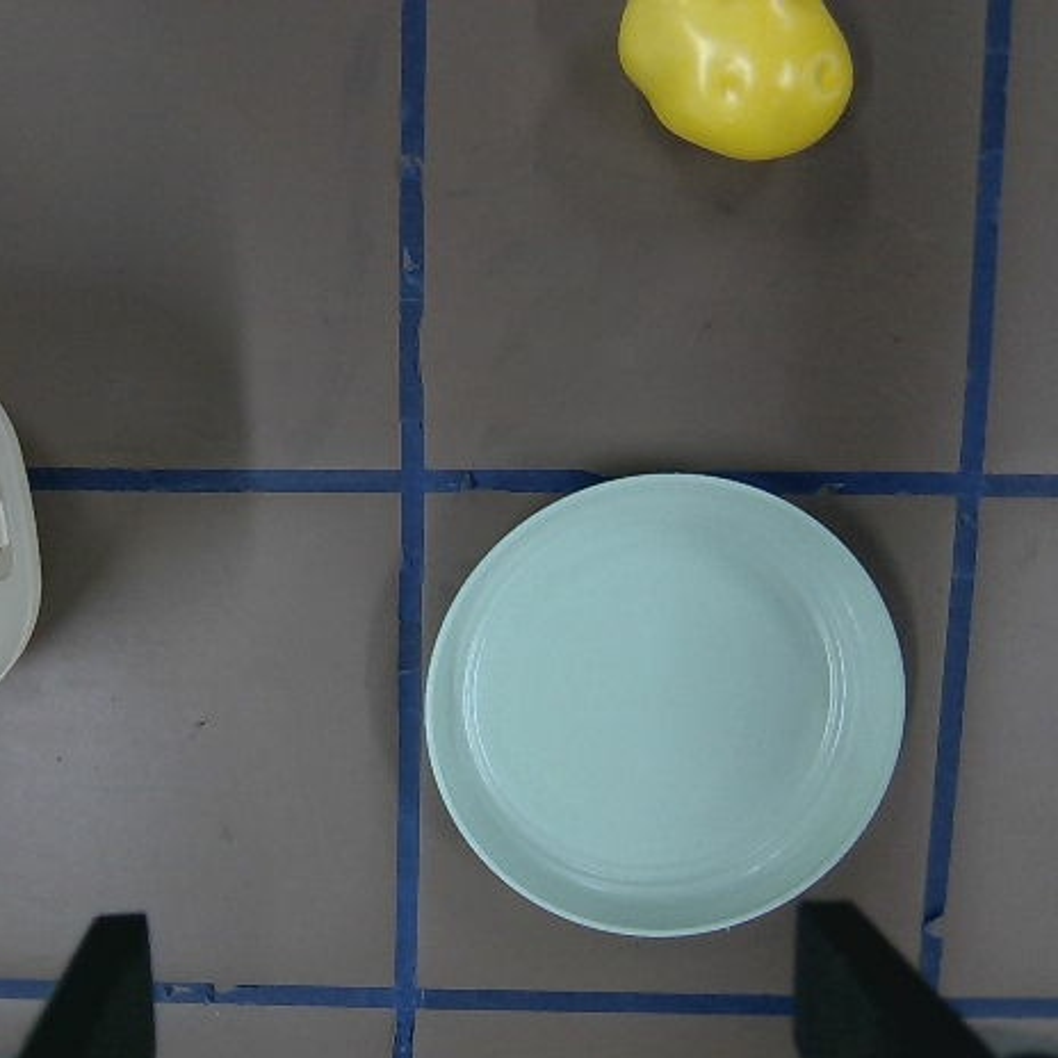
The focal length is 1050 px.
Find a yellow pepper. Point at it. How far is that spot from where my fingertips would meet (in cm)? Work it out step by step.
Where the fingertips would meet: pixel (467, 937), depth ≈ 16.0 cm
Yellow pepper: pixel (744, 78), depth ≈ 39.5 cm
Ahead = object depth − fingertip depth = 39.5 − 16.0 = 23.5 cm
Right of the fingertips ≈ 12.0 cm
Down from the fingertips ≈ -23.4 cm
Straight-line distance = √(ahead² + right² + down²) = √(23.5² + 12.0² + (-23.4)²) = 35.3 cm
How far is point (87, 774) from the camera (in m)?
0.484
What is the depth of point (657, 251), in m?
0.447
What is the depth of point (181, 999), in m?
0.498
